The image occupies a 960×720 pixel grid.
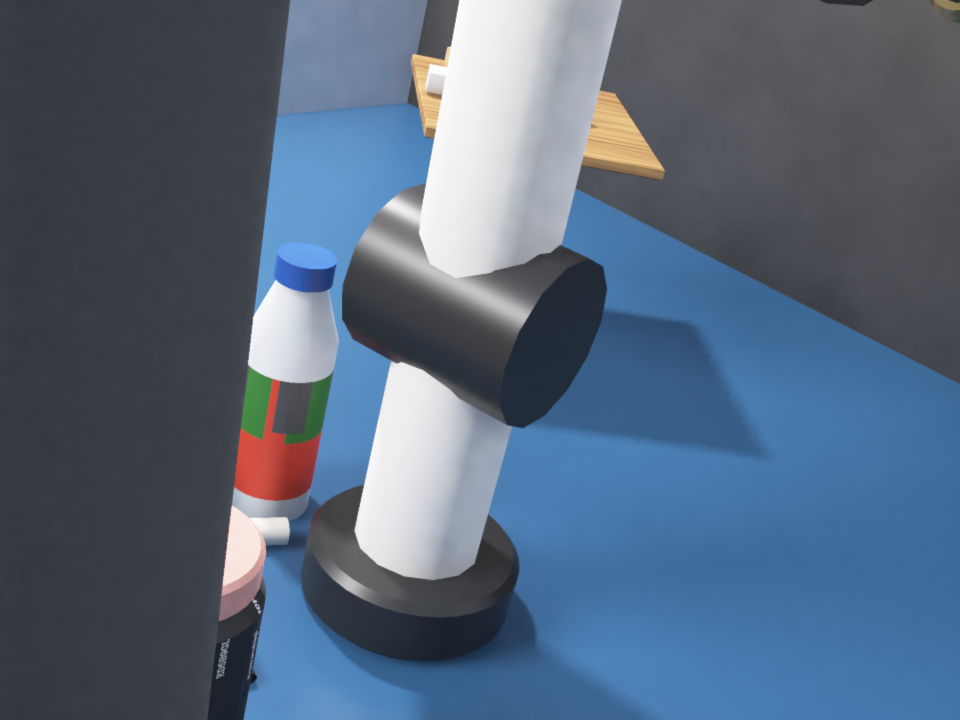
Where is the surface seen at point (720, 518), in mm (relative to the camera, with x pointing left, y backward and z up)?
(-150, -779, -99)

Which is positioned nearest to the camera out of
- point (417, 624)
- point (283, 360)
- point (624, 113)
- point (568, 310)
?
point (568, 310)

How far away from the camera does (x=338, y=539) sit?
616 millimetres

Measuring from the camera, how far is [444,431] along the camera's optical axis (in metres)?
0.564

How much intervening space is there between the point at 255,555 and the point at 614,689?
0.261m

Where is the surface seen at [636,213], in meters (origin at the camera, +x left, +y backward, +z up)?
(-0.154, -1.229, 0.144)

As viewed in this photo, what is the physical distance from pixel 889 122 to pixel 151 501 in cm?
97.6

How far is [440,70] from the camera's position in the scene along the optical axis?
0.836m

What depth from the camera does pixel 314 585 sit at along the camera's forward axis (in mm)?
609

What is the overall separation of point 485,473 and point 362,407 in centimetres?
23.1

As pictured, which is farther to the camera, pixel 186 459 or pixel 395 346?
pixel 395 346

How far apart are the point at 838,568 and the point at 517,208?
370 mm

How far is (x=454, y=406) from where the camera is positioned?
21.99 inches

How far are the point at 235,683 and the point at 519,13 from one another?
0.870ft

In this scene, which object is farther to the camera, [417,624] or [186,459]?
[417,624]

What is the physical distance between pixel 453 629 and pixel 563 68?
0.269 meters

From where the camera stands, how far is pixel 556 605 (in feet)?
2.184

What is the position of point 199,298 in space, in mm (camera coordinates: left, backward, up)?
(36, -162, 8)

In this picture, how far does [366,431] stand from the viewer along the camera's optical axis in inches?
30.55

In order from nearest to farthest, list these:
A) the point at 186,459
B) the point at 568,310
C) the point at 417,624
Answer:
the point at 186,459, the point at 568,310, the point at 417,624

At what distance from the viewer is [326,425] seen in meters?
0.772

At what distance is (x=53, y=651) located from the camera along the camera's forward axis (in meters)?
0.177
